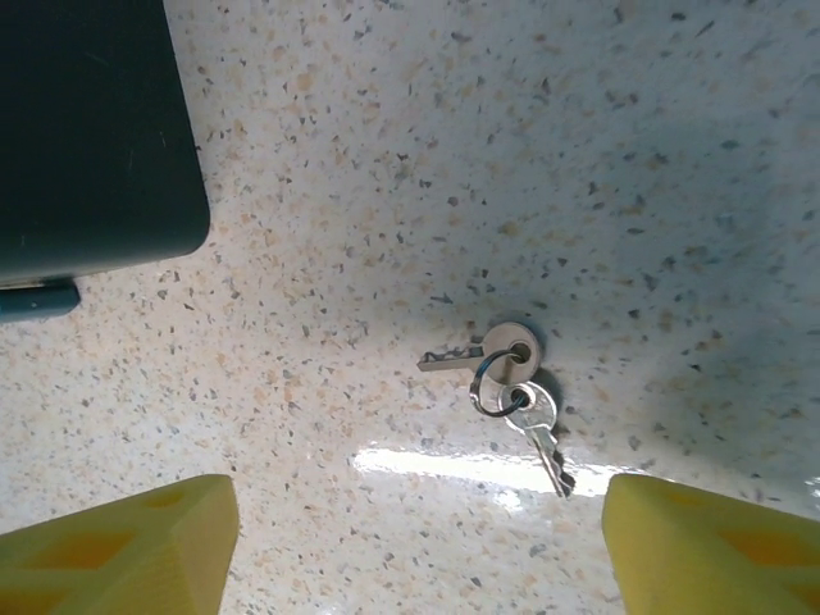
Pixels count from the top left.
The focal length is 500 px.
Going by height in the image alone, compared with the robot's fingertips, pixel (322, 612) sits lower.
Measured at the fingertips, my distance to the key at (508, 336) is 4 cm.
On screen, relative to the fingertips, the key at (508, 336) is higher.
